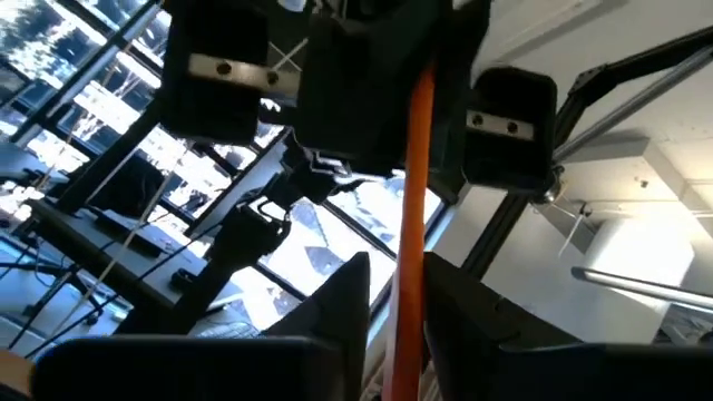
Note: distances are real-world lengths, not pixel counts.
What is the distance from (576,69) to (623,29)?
0.40 metres

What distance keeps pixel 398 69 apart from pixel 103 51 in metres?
3.60

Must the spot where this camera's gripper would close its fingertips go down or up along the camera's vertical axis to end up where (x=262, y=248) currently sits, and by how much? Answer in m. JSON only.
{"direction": "down", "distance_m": 0.047}

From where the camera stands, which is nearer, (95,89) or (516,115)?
(516,115)

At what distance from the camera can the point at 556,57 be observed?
7.881ft

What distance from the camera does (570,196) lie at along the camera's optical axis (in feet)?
11.09

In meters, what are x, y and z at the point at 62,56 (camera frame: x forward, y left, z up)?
(2.791, 2.323, 1.157)

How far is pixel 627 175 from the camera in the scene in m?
2.71

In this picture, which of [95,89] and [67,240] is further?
[95,89]

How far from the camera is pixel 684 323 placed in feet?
13.63

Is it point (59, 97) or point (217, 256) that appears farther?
point (59, 97)

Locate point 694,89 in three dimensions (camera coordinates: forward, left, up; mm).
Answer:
(2089, -1956, 669)

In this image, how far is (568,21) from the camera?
7.071 ft

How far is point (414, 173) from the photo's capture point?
0.11 meters

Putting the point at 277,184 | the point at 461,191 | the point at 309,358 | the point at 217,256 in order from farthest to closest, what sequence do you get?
the point at 461,191, the point at 217,256, the point at 277,184, the point at 309,358

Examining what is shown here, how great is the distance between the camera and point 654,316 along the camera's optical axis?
118.52 inches

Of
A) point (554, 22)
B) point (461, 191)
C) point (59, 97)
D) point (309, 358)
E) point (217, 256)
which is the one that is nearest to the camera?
point (309, 358)

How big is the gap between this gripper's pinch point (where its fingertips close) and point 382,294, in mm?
3623

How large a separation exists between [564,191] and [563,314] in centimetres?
113.0

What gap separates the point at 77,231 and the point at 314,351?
101.7cm

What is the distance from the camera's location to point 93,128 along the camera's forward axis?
2906 millimetres

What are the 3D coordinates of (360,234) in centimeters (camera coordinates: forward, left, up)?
(365.6, -0.5, -30.6)

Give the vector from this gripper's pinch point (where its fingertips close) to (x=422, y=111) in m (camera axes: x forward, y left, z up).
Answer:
(0.003, -0.009, 0.048)

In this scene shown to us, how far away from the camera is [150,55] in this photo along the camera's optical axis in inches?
118.03

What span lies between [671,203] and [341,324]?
3497 millimetres

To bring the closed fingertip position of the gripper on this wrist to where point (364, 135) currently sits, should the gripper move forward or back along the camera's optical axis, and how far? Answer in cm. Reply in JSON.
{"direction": "forward", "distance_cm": 3.3}

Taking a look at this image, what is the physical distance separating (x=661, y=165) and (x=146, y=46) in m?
4.10
